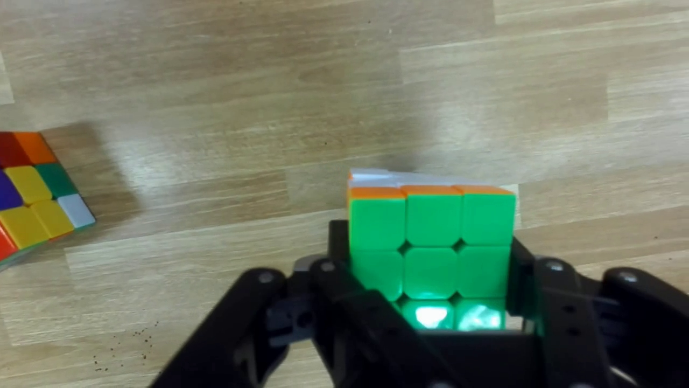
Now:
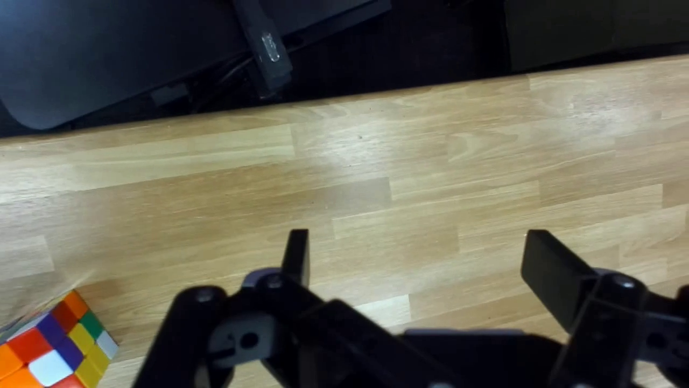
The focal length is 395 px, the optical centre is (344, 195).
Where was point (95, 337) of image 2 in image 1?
[55, 193]
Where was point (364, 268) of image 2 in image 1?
[448, 136]
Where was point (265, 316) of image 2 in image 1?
on the gripper
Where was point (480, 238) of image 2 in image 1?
[646, 99]
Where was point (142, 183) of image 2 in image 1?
out of view
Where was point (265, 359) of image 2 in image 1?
on the gripper
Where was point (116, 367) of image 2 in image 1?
[96, 252]
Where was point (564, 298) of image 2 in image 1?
on the gripper
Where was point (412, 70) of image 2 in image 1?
hidden
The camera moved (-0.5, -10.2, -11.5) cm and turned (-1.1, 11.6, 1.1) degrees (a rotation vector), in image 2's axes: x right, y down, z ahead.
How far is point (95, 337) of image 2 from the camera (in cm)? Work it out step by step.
In image 1: (55, 193)
Lens distortion: small
With the camera's turn undone = (55, 193) rotated by (1.1, -11.6, -1.1) degrees = (-92, 192)
Disparity in x = -92 - 95 = -187 px
Pixels from centre = -92 - 344 = -436 px
Depth = (focal length * move right - pixels from centre * move ahead) / disparity = (395 * (-0.5) - (-436) * (-11.5)) / (-187) = (-197.5 - 5014) / (-187) = -5211.5 / (-187) = 27.9 cm
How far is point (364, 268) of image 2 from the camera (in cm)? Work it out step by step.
In image 1: (448, 136)
Lens distortion: small
With the camera's turn undone = (448, 136) rotated by (1.1, -11.6, -1.1) degrees = (365, 129)
Disparity in y = 129 - 268 = -139 px
Pixels from centre = 129 - 195 = -66 px
Depth = (focal length * move down - pixels from centre * move ahead) / disparity = (395 * (-10.2) - (-66) * (-11.5)) / (-139) = (-4029 - 759) / (-139) = -4788 / (-139) = 34.4 cm
